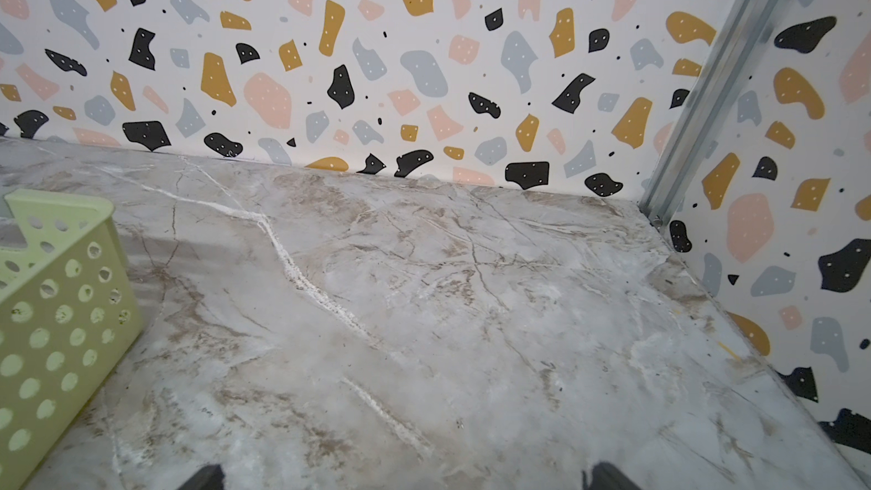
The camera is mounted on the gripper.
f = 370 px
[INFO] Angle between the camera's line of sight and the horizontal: 34°
